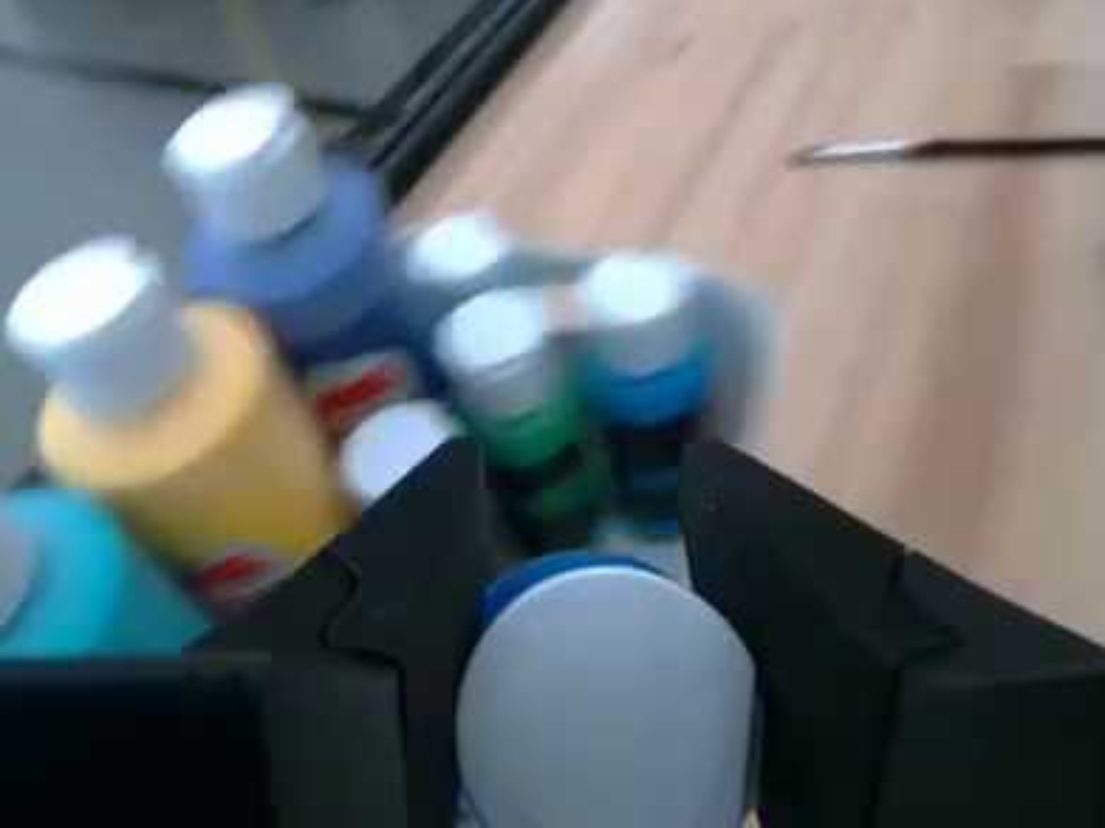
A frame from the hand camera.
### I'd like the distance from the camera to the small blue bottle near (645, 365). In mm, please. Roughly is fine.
231 millimeters

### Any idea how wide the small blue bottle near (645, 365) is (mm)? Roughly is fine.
32 millimeters

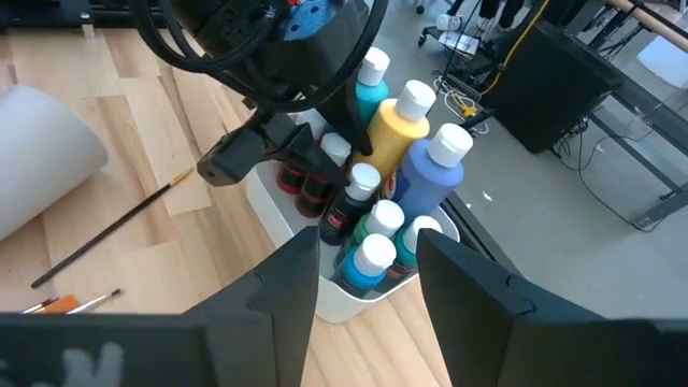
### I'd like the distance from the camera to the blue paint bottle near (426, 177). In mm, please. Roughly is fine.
270 millimeters

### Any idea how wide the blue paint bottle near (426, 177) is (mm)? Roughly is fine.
47 millimeters

